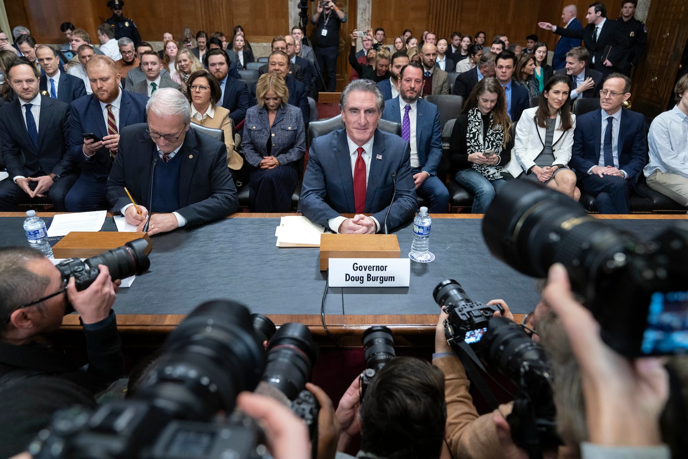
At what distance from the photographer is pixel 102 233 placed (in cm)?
180

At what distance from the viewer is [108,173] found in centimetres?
306

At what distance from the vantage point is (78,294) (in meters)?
1.22

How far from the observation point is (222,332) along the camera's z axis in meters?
0.66

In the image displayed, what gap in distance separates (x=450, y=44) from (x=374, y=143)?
7488mm

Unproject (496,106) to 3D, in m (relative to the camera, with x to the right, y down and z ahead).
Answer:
(1.14, -0.92, 3.31)

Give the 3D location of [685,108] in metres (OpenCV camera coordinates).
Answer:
(2.48, -0.88, 3.20)

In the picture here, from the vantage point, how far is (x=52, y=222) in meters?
2.03

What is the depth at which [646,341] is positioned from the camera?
1.78ft

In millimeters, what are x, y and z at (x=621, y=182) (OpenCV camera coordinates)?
(1971, -336, 3133)

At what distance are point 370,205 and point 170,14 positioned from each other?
8.42m

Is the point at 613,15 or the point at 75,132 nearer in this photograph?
the point at 75,132

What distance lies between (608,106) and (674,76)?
3.83m

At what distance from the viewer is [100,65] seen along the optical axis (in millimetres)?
2914

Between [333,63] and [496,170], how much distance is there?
18.4 ft

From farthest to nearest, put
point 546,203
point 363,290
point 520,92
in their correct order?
1. point 520,92
2. point 363,290
3. point 546,203

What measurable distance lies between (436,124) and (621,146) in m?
1.42

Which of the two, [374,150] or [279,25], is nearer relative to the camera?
[374,150]

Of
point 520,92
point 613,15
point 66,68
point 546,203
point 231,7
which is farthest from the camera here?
point 231,7

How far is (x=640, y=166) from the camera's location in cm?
333

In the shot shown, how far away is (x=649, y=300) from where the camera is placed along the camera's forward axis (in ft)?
1.77

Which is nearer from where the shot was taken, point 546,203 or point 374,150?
point 546,203

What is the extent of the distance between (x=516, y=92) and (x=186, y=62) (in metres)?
3.29
